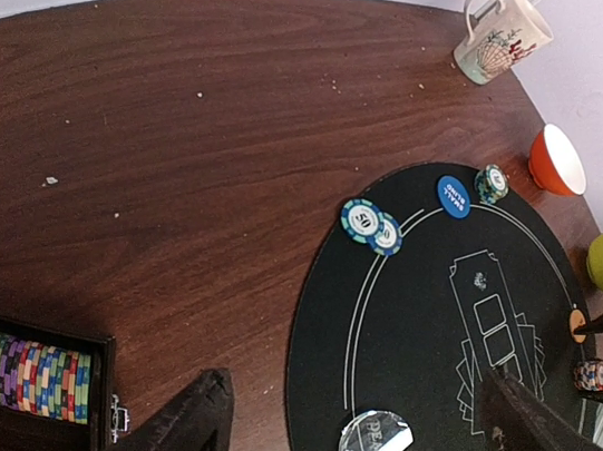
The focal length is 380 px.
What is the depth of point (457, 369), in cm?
31.3
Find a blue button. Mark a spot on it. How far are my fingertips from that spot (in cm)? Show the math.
Where the fingertips would meet: pixel (356, 390), depth ≈ 9.3 cm
Blue button: pixel (454, 196), depth ≈ 39.4 cm
Forward = object depth - fingertip depth = 39.4 - 9.3 = 30.1 cm
Right of the fingertips ≈ 10.8 cm
Down from the fingertips ≈ -5.5 cm
Distance = sqrt(forward^2 + right^2 + down^2) = sqrt(30.1^2 + 10.8^2 + (-5.5)^2) = 32.4 cm
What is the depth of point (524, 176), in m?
0.52
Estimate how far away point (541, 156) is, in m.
0.49
